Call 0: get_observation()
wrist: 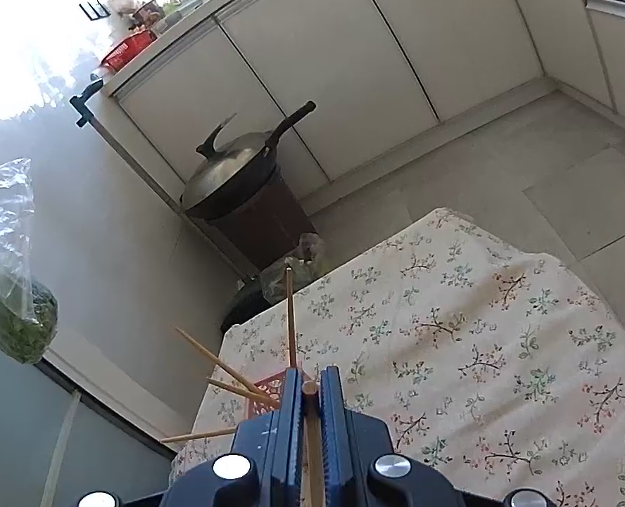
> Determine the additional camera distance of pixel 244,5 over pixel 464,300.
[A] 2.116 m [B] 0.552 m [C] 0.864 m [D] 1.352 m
B
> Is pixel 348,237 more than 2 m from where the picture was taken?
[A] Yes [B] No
B
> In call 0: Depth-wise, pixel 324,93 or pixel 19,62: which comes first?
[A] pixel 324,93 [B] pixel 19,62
B
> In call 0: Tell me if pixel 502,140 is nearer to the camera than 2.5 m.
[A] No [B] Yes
B
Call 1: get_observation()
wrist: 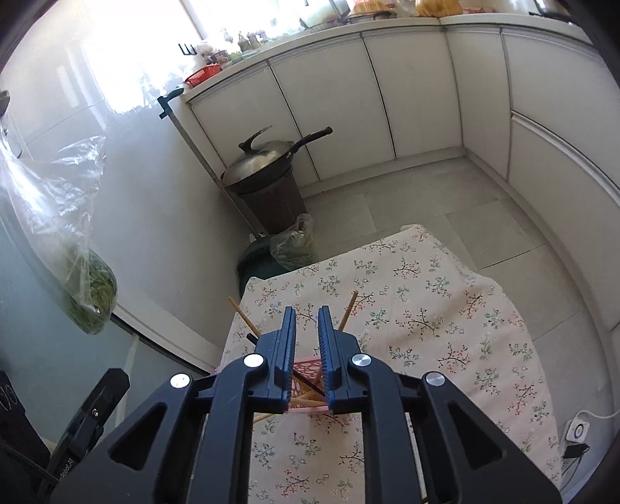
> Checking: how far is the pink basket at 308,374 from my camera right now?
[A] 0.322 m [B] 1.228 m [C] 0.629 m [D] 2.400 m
A
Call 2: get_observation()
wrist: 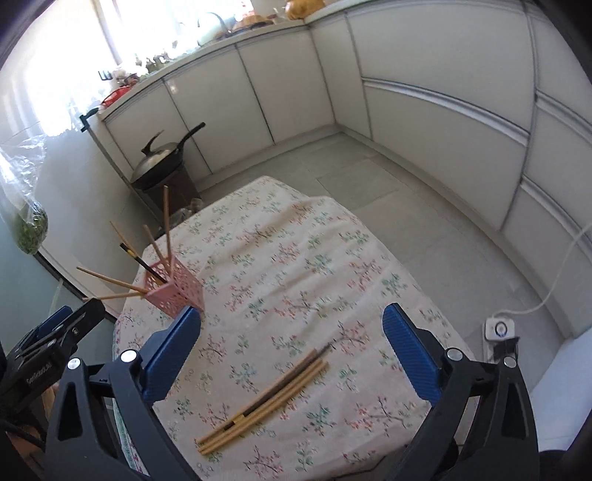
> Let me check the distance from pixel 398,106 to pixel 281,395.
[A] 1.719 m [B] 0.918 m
B
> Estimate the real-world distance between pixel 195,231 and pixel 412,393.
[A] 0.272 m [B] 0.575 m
B
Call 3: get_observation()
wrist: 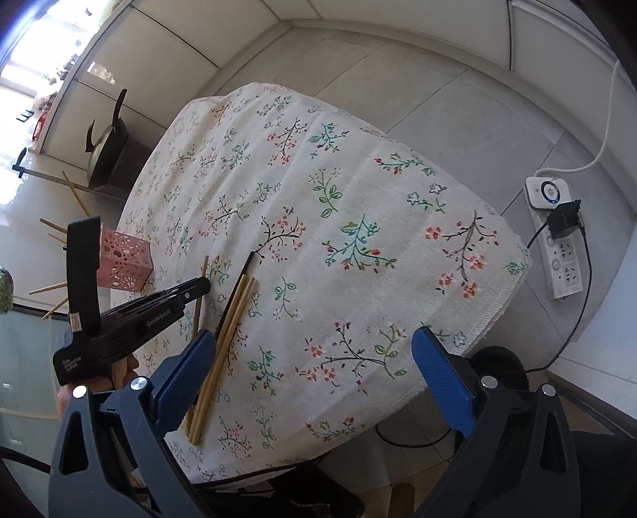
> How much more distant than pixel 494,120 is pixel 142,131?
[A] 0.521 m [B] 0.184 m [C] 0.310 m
A
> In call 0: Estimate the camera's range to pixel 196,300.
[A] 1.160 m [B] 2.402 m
A
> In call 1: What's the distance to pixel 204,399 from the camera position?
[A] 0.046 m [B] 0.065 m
B
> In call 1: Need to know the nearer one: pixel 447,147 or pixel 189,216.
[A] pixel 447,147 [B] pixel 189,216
B
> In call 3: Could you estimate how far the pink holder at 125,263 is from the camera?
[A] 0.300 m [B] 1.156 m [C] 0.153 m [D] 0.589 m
A
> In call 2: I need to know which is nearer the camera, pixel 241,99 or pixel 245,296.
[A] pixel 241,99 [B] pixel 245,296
B
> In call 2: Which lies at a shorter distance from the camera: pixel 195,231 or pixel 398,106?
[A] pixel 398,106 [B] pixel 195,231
B
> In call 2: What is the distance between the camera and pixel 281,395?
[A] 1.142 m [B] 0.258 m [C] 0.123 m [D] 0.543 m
B
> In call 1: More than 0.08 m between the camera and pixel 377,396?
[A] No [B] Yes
A
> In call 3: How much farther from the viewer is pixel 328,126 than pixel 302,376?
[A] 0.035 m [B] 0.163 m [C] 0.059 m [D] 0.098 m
A
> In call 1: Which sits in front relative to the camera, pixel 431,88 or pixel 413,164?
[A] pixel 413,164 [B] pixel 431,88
B
